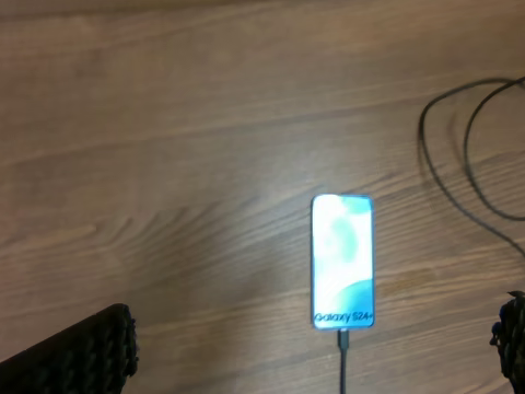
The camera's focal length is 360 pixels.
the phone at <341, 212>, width 0.076 m
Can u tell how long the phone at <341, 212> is 0.159 m
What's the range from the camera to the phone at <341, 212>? 0.438 m
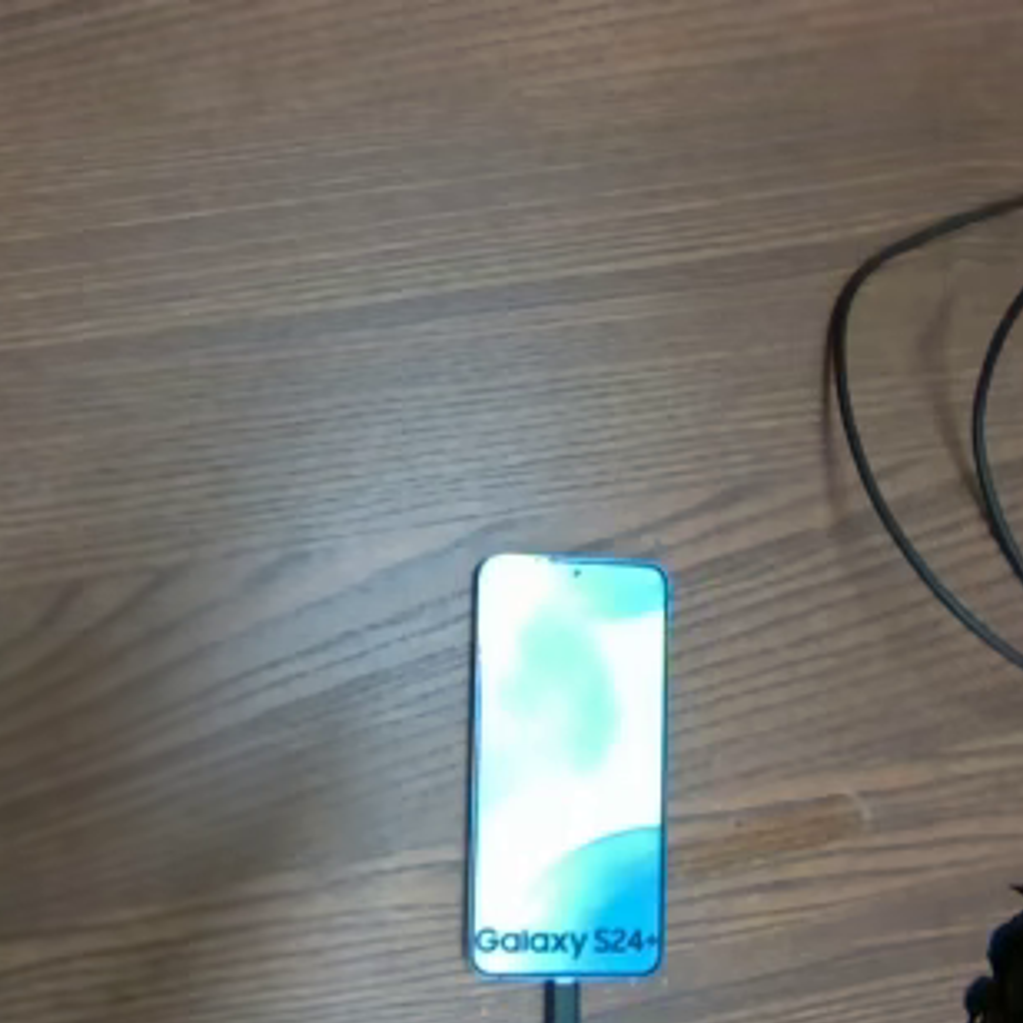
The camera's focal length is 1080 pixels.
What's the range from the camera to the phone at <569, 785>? 0.411 m
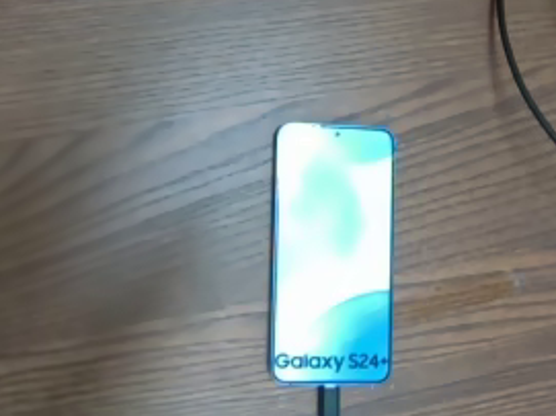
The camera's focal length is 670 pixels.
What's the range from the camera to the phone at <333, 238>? 0.412 m
